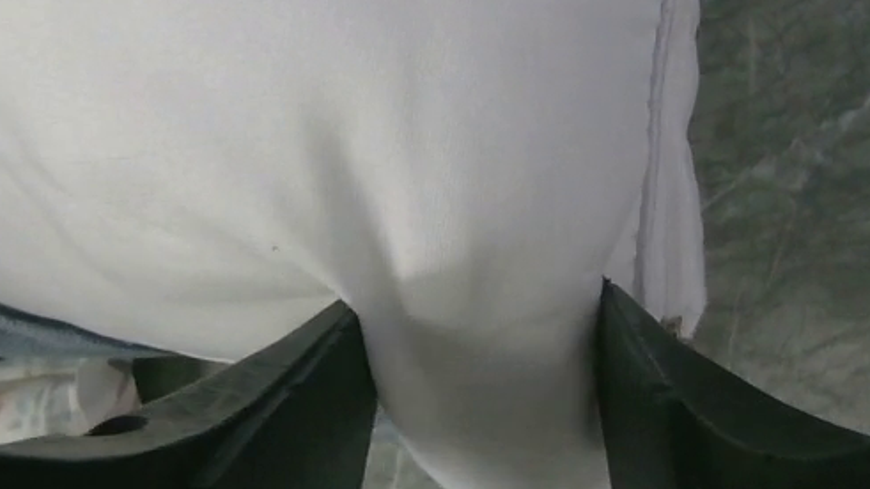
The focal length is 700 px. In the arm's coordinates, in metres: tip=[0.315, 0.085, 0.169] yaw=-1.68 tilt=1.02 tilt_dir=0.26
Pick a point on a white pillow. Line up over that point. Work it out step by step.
White pillow: pixel (282, 52)
Spot straight below the gripper: (487, 298)
Gap right in the picture ≈ -0.022 m
Gap up in the picture ≈ 0.049 m
Picture right, in the arm's axes = (cos(yaw), sin(yaw)) = (cos(-1.68), sin(-1.68)) = (-0.109, -0.994)
Picture up, in the arm's axes = (-sin(yaw), cos(yaw)) = (0.994, -0.109)
Move = gap right × picture right + gap up × picture up = -0.022 × (-0.109, -0.994) + 0.049 × (0.994, -0.109) = (0.051, 0.017) m
Target = tip + move = (0.315, 0.085) + (0.051, 0.017) = (0.366, 0.102) m
Length of the move = √(0.051² + 0.017²) = 0.054 m
Already lined up (within 0.02 m)? 0.054 ≥ 0.02, so no
